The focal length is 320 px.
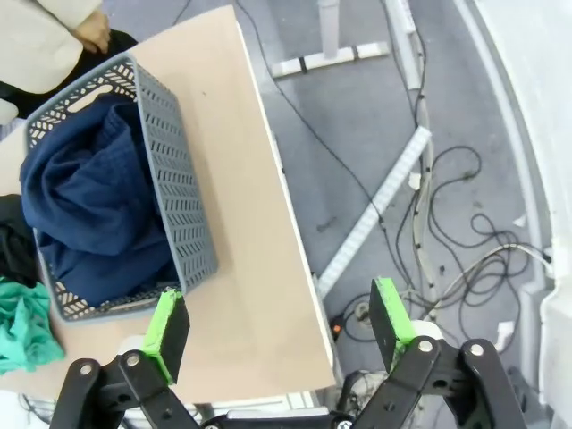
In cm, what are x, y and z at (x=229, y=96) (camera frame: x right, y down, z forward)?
(-7.9, -17.4, 42.6)

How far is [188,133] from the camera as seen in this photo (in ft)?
1.436

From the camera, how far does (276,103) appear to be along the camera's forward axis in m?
1.295

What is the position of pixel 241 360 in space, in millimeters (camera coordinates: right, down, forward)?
(-65, 203, 443)

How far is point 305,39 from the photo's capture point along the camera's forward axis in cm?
126.3

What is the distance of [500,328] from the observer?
46.41 inches

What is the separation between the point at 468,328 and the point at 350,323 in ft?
1.744

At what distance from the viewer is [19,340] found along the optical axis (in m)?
0.397

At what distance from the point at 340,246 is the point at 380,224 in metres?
0.182

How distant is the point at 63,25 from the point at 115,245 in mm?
574

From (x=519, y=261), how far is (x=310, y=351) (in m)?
1.221

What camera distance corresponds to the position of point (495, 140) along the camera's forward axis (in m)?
1.157

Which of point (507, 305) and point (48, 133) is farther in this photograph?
point (507, 305)

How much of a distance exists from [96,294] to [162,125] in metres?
0.218

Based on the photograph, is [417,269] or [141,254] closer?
[141,254]

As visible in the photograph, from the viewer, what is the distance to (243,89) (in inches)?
16.64

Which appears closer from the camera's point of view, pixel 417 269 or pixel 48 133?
pixel 48 133

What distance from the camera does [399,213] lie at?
1.241 m

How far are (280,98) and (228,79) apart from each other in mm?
922

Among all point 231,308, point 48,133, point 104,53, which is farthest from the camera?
point 104,53

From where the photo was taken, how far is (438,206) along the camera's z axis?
3.987 ft

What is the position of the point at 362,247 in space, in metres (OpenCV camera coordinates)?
(0.302, 0.103, 1.271)

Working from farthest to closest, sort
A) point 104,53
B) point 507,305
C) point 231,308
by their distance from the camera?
1. point 507,305
2. point 104,53
3. point 231,308
